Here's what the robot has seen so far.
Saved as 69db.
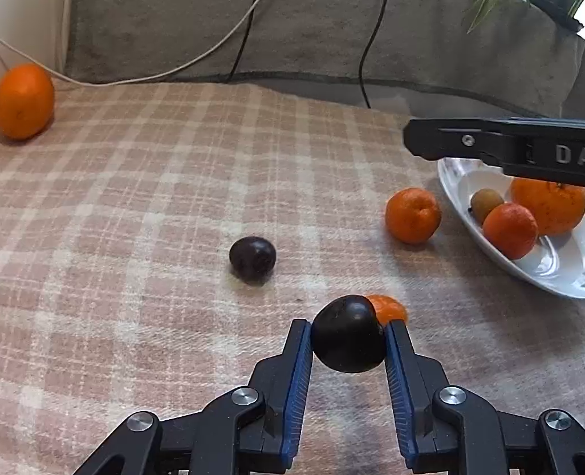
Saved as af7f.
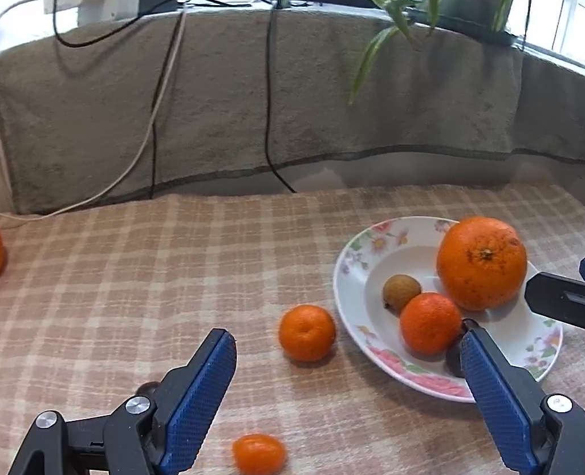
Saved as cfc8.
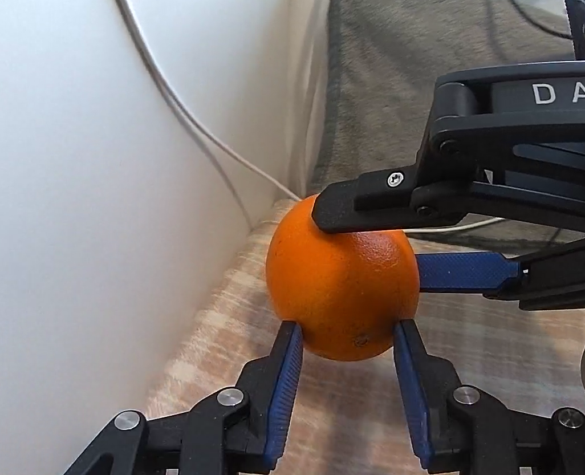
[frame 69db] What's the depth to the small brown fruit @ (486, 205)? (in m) It's 0.239 m away.
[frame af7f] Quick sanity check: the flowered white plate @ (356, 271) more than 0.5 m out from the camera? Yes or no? no
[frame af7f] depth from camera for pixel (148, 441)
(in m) Estimated at 0.068 m.
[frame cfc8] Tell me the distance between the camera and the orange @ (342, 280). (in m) 0.116 m or so.
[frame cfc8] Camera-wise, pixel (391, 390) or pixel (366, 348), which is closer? Going with pixel (366, 348).
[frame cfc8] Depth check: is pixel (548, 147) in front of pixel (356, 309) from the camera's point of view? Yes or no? yes
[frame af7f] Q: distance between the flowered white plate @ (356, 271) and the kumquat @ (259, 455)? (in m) Somewhere around 0.148 m.
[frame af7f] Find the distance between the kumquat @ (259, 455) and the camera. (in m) 0.154 m.
